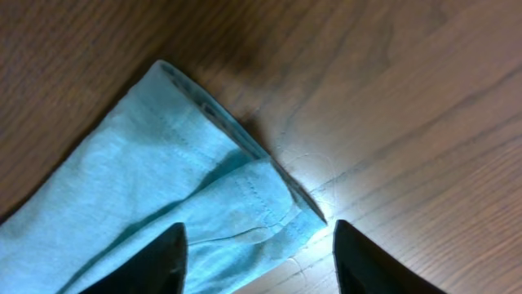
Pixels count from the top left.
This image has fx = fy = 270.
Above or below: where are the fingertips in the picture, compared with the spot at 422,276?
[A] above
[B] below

A

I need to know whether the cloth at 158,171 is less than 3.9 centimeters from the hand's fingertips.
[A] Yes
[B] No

B

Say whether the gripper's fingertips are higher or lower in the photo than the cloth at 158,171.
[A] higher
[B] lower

B

